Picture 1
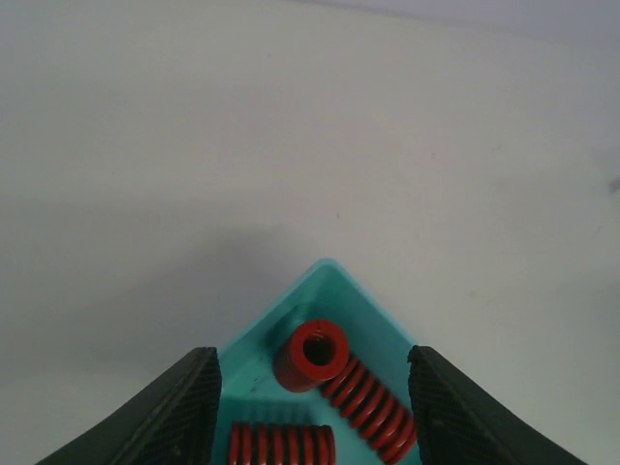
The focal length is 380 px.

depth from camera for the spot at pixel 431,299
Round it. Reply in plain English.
I'd say 27 cm.
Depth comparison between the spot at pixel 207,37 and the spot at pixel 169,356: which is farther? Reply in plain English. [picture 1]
Farther: the spot at pixel 207,37
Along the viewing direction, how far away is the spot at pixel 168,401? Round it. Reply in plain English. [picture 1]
Roughly 7 cm from the viewpoint.
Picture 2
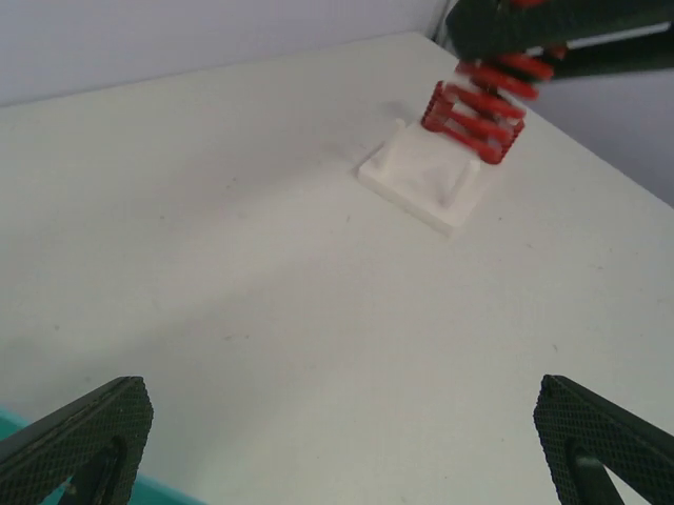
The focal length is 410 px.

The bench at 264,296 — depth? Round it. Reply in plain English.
Close to 33 cm.
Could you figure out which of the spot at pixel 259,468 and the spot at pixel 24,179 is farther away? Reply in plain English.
The spot at pixel 24,179 is further away.
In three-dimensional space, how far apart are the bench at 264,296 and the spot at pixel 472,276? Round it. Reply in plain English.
My estimate is 19 cm.
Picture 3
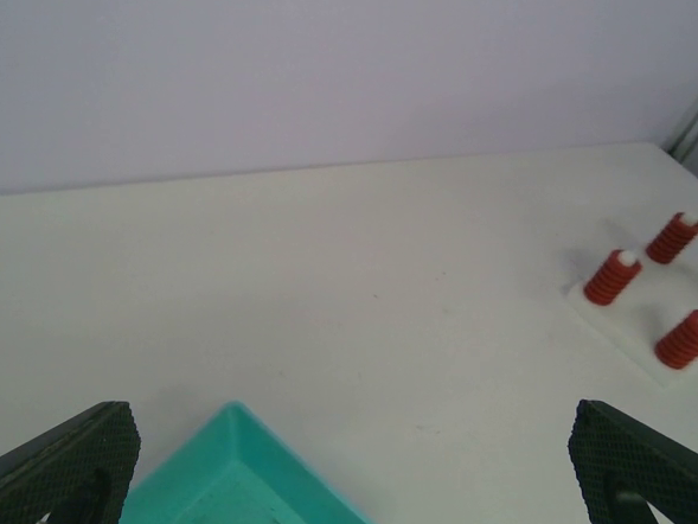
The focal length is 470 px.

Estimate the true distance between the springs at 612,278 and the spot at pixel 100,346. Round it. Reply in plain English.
Roughly 45 cm.
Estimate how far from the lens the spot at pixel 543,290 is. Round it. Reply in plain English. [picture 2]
About 39 cm.
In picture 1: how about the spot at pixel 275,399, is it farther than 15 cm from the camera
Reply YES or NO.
YES.
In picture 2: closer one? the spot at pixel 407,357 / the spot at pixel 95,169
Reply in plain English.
Closer: the spot at pixel 407,357
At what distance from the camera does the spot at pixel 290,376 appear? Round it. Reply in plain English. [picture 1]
Roughly 19 cm from the viewpoint.
